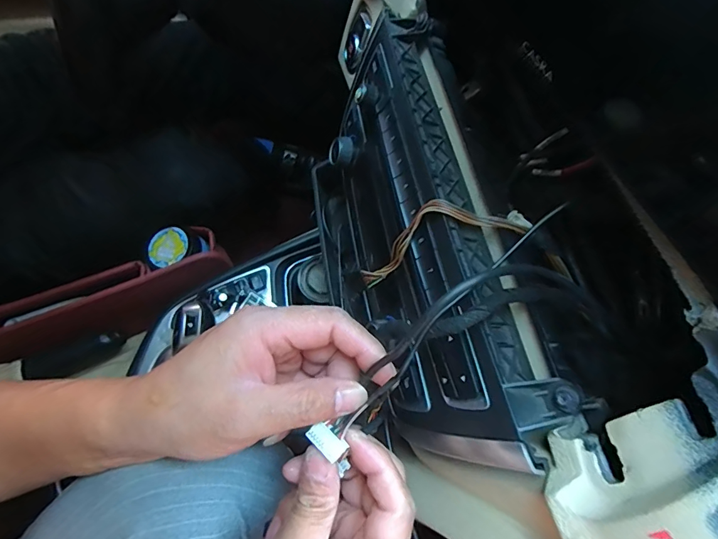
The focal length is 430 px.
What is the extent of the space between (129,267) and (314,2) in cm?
50.0

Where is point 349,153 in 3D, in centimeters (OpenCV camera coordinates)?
(-0.7, -9.4, 35.0)

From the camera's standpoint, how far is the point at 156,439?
210 mm

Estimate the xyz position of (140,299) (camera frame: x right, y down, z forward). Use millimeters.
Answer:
(-249, 35, 491)

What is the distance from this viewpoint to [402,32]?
0.335 meters

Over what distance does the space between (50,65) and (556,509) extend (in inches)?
28.75

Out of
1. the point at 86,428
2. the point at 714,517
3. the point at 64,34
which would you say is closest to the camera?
the point at 714,517

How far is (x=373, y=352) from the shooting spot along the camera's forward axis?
0.723 feet

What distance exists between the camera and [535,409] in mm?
211

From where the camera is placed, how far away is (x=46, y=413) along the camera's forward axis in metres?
0.253

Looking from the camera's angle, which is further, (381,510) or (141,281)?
(141,281)

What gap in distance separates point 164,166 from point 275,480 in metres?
0.371

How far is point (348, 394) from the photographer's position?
22.3 centimetres

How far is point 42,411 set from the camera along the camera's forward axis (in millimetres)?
255

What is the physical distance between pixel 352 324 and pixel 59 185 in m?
0.459

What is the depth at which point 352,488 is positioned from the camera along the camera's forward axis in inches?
9.81

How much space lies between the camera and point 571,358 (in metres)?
0.249

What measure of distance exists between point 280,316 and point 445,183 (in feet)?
0.440

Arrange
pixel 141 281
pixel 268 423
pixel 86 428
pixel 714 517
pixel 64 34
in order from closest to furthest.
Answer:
pixel 714 517 → pixel 268 423 → pixel 86 428 → pixel 64 34 → pixel 141 281

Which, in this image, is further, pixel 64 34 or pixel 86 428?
pixel 64 34

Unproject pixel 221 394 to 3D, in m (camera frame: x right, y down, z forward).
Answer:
(-0.065, 0.059, 0.205)

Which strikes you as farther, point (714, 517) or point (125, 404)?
point (125, 404)
